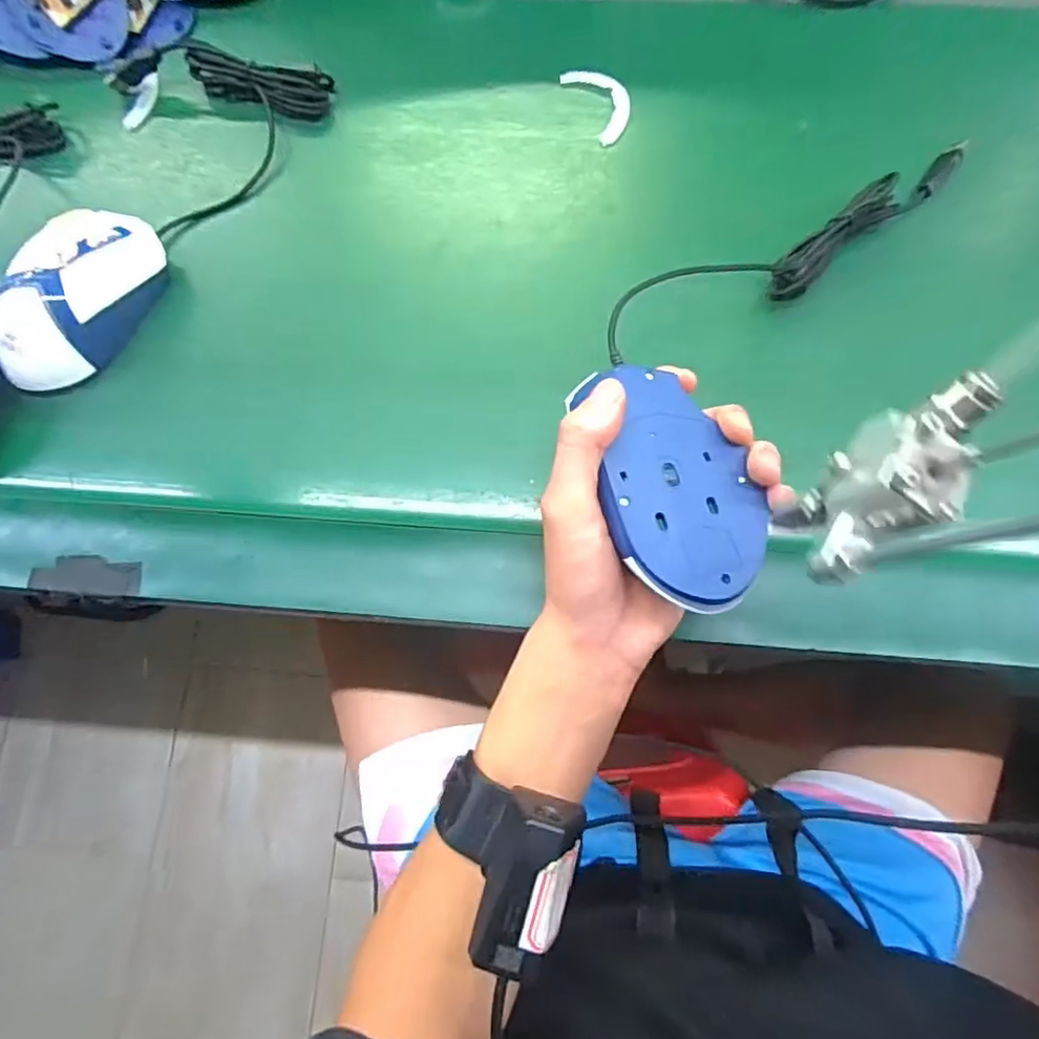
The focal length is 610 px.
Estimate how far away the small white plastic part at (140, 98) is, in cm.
43.6
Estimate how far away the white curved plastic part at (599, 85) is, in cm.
41.4
